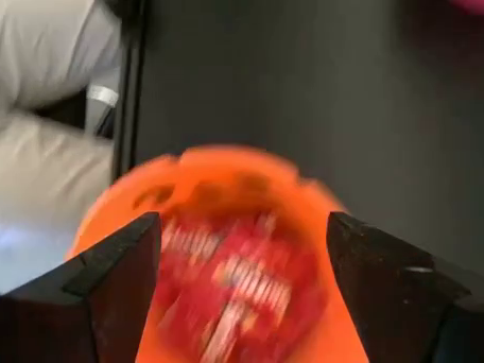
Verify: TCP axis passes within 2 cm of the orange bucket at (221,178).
No.
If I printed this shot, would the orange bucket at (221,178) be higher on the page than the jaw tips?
Yes.
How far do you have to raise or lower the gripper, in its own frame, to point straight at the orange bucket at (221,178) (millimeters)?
down 31
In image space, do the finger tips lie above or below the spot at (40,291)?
Above.
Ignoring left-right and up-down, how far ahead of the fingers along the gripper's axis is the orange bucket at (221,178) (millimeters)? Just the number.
117
